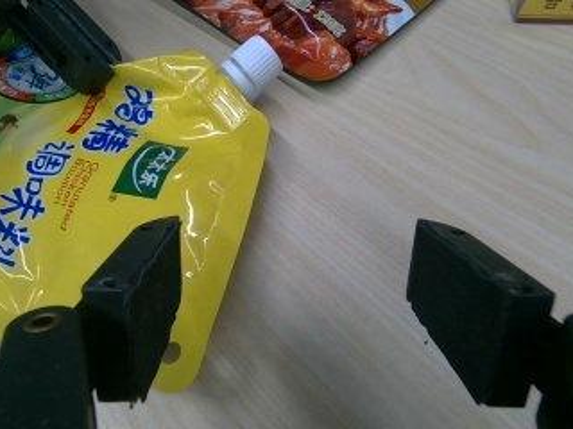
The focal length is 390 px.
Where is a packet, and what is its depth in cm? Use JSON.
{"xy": [29, 167], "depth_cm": 16.0}
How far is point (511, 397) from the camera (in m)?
0.069
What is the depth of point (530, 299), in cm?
6.4
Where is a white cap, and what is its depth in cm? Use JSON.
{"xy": [251, 67], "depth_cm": 16.6}
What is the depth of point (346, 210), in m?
0.155
